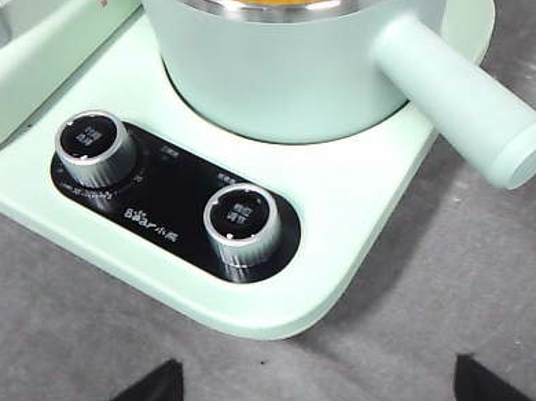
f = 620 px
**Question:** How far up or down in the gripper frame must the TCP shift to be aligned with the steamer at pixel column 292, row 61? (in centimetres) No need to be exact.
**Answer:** Up by 4 cm.

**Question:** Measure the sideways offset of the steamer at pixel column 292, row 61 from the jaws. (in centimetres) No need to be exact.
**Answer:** Left by 1 cm.

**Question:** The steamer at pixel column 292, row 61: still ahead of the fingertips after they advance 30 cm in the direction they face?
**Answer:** No.

